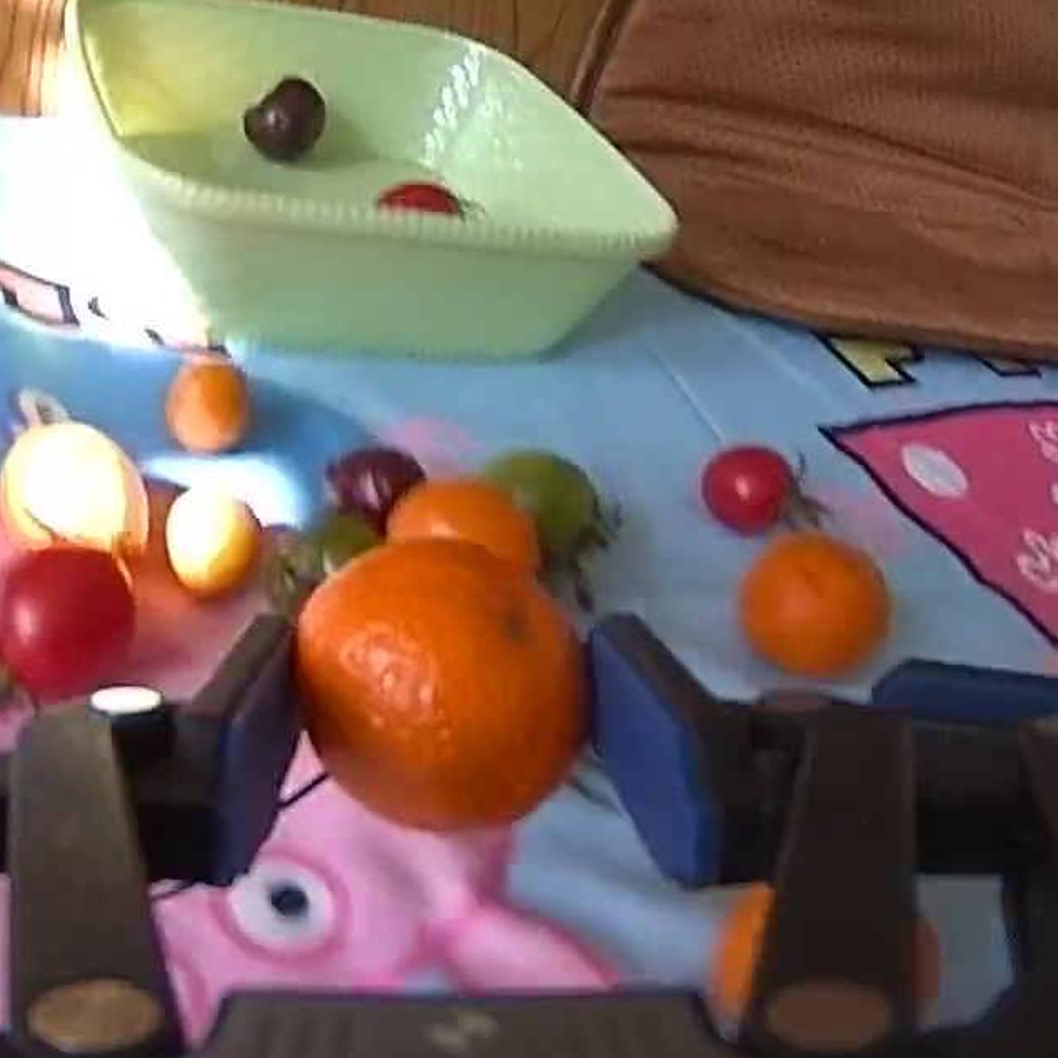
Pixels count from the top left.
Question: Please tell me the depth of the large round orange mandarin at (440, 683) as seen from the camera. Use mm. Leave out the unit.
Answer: 137

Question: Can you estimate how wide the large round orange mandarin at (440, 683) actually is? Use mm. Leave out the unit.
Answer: 34

